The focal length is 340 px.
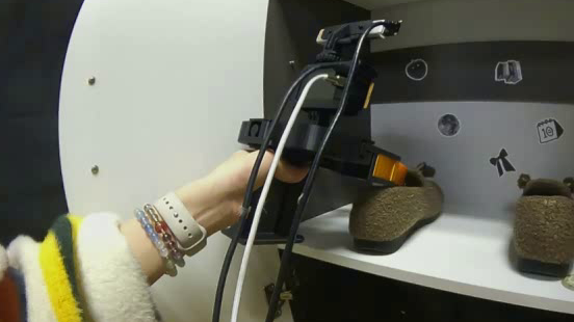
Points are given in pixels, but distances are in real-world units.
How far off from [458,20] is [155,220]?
1.833 ft

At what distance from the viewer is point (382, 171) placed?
1.130 feet

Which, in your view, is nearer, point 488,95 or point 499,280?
point 499,280

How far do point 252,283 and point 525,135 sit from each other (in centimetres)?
47.7

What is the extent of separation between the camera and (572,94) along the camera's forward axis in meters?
0.350

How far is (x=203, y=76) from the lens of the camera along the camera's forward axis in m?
0.378

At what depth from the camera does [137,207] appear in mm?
327

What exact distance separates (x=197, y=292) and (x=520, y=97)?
0.556 metres

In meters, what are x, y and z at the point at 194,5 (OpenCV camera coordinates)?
(-0.134, -0.217, 0.357)

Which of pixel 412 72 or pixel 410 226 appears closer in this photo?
pixel 410 226

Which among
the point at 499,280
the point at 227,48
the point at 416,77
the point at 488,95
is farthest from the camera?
the point at 416,77

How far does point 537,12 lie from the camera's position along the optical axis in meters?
0.375

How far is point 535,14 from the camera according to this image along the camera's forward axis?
37.8cm

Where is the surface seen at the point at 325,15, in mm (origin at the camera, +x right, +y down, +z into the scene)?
(42, -292, 532)

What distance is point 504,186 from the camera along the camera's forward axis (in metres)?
0.446

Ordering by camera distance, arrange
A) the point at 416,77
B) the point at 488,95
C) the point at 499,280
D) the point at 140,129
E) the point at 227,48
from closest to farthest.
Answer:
the point at 499,280
the point at 140,129
the point at 227,48
the point at 488,95
the point at 416,77

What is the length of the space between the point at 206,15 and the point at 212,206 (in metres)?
0.265

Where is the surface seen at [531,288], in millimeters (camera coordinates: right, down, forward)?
(206, 122, 206)

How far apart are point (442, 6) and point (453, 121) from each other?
0.825 feet

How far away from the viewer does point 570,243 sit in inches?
7.90

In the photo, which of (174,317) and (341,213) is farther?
(341,213)

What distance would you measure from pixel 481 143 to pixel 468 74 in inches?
5.48

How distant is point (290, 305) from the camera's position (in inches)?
18.17
